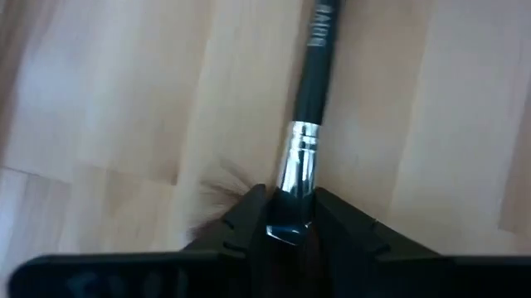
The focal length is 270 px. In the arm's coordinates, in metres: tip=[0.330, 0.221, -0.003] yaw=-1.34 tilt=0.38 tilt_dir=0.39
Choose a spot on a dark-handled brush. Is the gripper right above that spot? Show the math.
Dark-handled brush: pixel (315, 67)
Where the gripper would land: (292, 198)
Offset right in the image ≈ 0.007 m
Offset up in the image ≈ 0.044 m
Image right, in the arm's axes = (cos(yaw), sin(yaw)) = (cos(-1.34), sin(-1.34)) = (0.229, -0.973)
Image up, in the arm's axes = (-sin(yaw), cos(yaw)) = (0.973, 0.229)
Move = offset right × image right + offset up × image up = 0.007 × (0.229, -0.973) + 0.044 × (0.973, 0.229) = (0.044, 0.003) m
New position = tip + move = (0.330, 0.221) + (0.044, 0.003) = (0.374, 0.224) m
Length of the move = √(0.044² + 0.003²) = 0.044 m
Lined up (within 0.02 m)? 0.044 ≥ 0.02, so no
